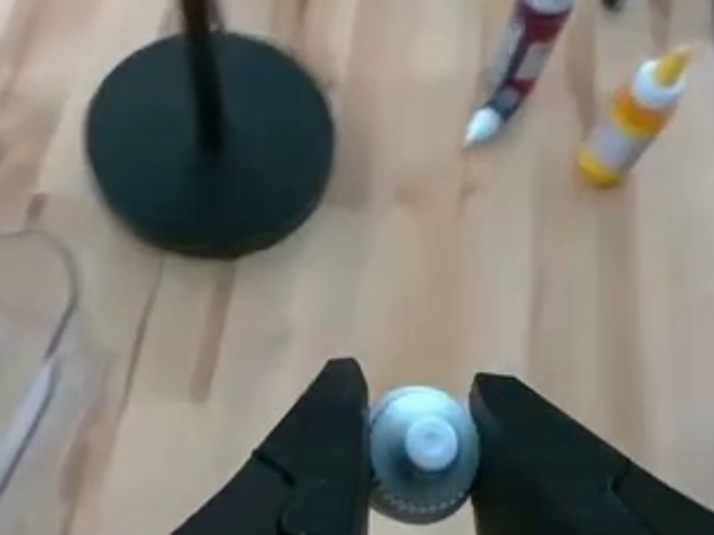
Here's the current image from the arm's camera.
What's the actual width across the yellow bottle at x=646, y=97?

Looks like 3.5 centimetres.

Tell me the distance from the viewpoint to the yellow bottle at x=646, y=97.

Around 43.5 centimetres.

